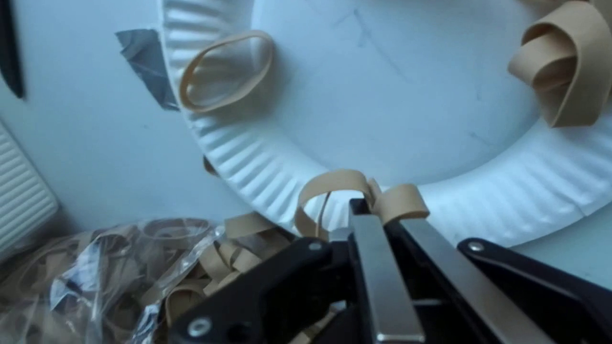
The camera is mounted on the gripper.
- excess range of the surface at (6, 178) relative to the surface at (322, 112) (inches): 3.1
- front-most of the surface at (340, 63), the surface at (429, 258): surface at (429, 258)
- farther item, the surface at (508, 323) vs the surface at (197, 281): surface at (197, 281)
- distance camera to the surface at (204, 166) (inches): 8.8
